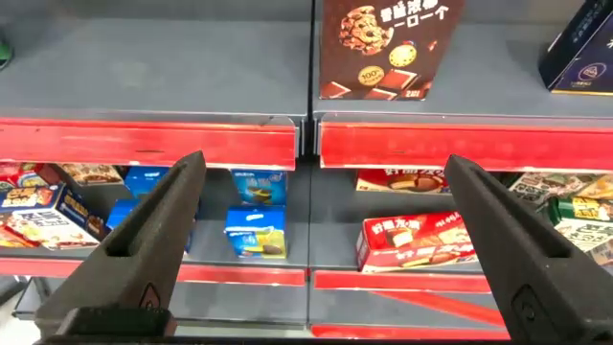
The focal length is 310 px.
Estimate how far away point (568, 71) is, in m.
0.253
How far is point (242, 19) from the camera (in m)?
0.361
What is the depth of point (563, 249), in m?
0.079
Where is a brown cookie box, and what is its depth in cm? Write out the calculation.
Pixel: (389, 48)
Edge pixels: (320, 50), (444, 50)
Size in the image = 444 − 320 = 124 px
Real size ≈ 9.0 cm
Distance = focal length × real size ÷ size in the image = 310 × 9.0 ÷ 124 = 22.5 cm
